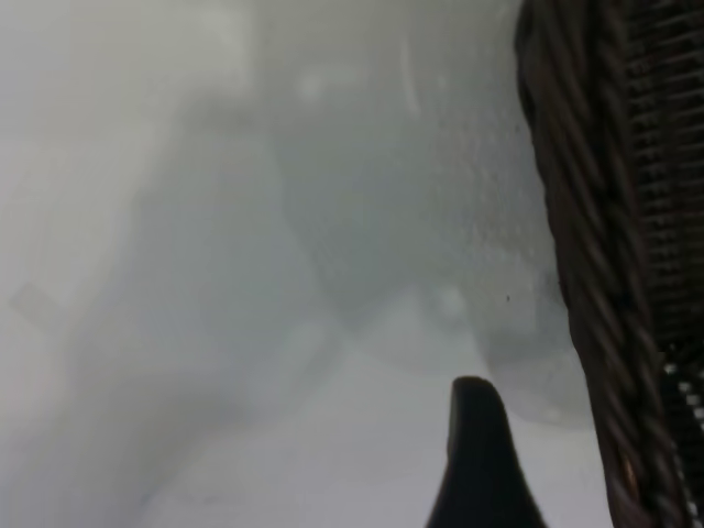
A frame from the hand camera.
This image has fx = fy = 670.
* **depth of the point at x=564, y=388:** 26.9 cm
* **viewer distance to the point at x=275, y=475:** 26.6 cm
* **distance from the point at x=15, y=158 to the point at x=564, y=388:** 21.5 cm
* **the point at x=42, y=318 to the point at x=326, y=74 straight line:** 12.9 cm
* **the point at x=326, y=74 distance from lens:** 22.2 cm
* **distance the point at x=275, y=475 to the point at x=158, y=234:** 10.5 cm
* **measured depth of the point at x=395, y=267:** 24.5 cm
